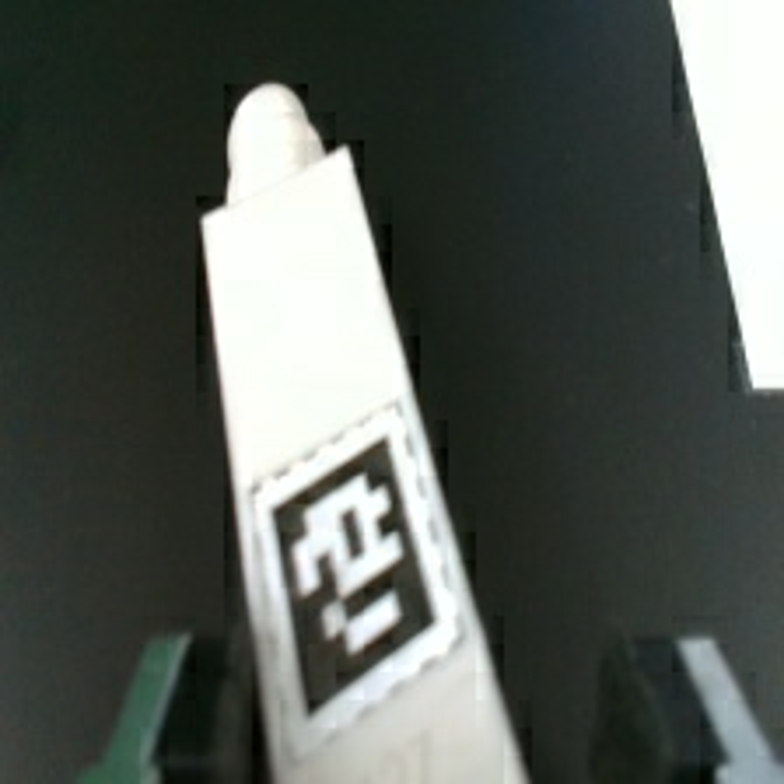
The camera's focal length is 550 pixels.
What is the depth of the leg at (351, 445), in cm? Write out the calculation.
Actual size: about 3.1 cm
Edge pixels: (231, 480), (420, 426)
Size in the image = sqrt((420 - 231)^2 + (480 - 426)^2) = 197 px
Distance = focal length * actual size / size in the image = 550 * 3.1 / 197 = 8.7 cm
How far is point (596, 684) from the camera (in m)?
0.10
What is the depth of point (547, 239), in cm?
14.3
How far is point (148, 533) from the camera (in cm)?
12.3
